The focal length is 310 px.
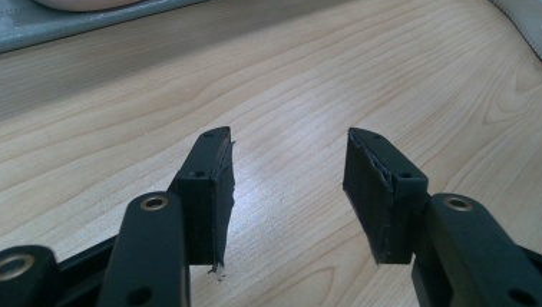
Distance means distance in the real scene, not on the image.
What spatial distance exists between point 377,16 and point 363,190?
0.798 ft

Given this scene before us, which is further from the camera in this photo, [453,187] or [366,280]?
[453,187]

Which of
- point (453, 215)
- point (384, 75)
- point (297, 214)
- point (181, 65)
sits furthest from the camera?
point (384, 75)

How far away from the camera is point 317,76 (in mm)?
222

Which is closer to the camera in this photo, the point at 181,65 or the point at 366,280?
the point at 366,280

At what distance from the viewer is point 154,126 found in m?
0.17

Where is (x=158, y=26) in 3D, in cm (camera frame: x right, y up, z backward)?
(-7.6, 8.6, -21.1)

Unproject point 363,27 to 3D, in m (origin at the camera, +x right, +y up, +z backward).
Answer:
(0.080, 0.108, -0.269)

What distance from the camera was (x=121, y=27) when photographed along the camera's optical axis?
20.2 centimetres

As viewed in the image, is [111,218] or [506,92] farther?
[506,92]

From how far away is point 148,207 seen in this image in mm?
73

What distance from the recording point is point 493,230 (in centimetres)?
6.5

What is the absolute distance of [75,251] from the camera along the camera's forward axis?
0.423 feet

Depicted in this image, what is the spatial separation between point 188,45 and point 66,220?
130 mm

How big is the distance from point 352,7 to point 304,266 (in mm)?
236

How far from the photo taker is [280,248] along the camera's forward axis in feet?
0.49

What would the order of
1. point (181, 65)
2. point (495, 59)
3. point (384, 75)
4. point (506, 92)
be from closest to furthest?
1. point (181, 65)
2. point (384, 75)
3. point (506, 92)
4. point (495, 59)

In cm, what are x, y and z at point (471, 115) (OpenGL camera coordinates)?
(15.5, 3.0, -24.1)

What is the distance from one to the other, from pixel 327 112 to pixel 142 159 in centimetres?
11.7

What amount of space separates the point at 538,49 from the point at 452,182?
23.4 cm

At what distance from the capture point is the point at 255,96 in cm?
19.9

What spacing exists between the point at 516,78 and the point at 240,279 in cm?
31.0

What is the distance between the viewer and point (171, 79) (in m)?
0.19
